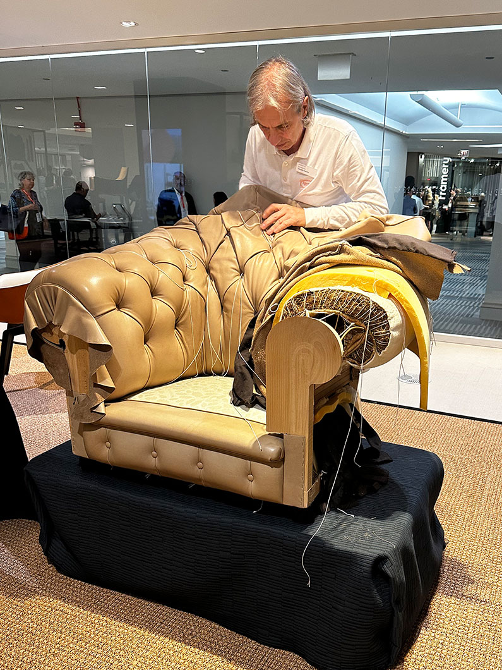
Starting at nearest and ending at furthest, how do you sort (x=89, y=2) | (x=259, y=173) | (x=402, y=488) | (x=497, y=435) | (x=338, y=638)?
(x=338, y=638)
(x=402, y=488)
(x=259, y=173)
(x=497, y=435)
(x=89, y=2)

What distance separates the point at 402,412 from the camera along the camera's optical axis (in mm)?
2838

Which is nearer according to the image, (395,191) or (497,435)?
(497,435)

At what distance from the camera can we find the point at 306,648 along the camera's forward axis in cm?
135

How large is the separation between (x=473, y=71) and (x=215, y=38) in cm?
178

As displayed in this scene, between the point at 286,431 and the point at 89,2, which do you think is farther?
the point at 89,2

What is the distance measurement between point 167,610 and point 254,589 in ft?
0.99

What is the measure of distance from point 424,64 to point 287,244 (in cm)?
252

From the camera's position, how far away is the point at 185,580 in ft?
4.81

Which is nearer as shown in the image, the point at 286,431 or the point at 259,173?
the point at 286,431

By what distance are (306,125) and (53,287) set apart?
101cm

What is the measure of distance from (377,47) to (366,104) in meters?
0.35

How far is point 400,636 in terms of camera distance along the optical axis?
1295mm

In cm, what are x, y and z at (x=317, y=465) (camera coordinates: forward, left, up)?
(141, -17, -33)

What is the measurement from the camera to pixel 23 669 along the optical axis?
133 centimetres

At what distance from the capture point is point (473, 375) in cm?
338

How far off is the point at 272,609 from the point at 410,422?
1.53 m

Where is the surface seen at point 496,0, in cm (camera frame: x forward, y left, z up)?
(306, -136, 185)

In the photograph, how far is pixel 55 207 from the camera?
16.5ft

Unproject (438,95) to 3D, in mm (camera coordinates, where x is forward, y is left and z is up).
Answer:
(3662, -1239, 1584)

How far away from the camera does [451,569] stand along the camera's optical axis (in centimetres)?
168

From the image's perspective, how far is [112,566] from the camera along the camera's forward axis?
158cm

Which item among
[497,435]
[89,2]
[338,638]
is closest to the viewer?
[338,638]
